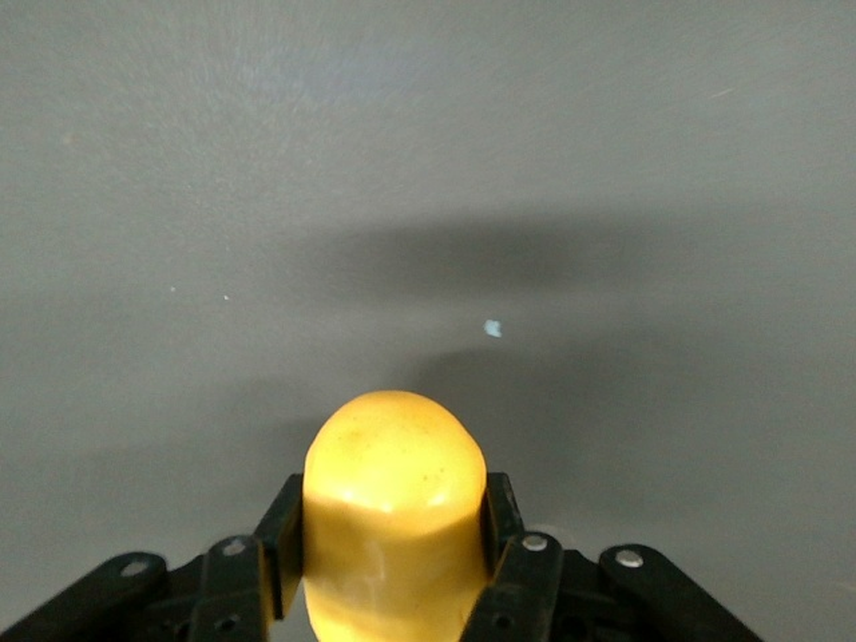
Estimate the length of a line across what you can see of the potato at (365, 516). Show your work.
Physical span ≈ 4.7 cm
Endpoints: (302, 516), (480, 516)
Apparent span = 480 - 302 = 178 px
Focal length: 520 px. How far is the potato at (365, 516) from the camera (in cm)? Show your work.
Depth = focal length × physical span / apparent span = 520 × 4.7 / 178 = 13.7 cm
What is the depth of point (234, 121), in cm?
18.0
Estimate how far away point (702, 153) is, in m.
0.19
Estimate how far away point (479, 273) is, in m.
0.20
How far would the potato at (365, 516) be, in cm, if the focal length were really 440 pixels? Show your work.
Depth = focal length × physical span / apparent span = 440 × 4.7 / 178 = 11.6 cm
